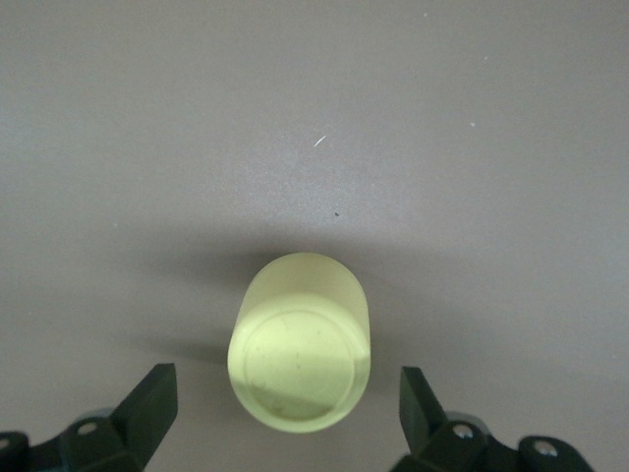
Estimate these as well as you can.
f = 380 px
Measured from the fingertips in the gripper frame, the yellow cup lies 0.4 centimetres to the right, 1.9 centimetres up and 1.6 centimetres back.
